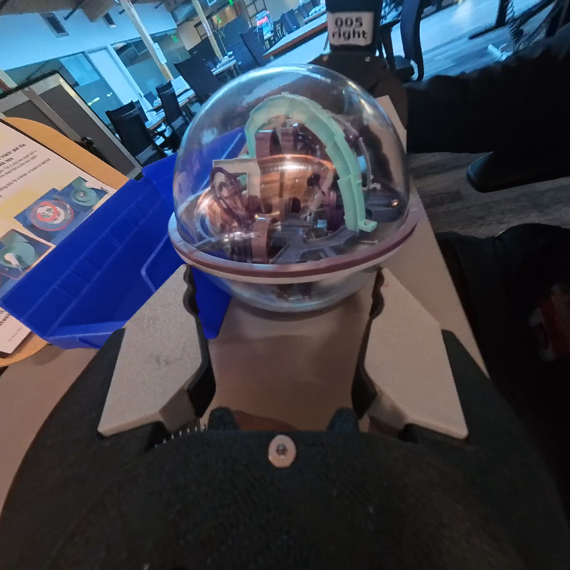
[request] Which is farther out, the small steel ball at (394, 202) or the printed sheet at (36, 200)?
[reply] The printed sheet
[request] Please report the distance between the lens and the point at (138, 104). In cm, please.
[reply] About 421.4 centimetres
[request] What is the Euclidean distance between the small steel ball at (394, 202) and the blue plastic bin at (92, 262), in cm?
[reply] About 37.1 centimetres
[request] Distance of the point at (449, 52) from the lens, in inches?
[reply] About 108.9 inches
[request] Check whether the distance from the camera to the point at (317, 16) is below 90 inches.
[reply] No
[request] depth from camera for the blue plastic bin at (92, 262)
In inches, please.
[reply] About 12.6 inches
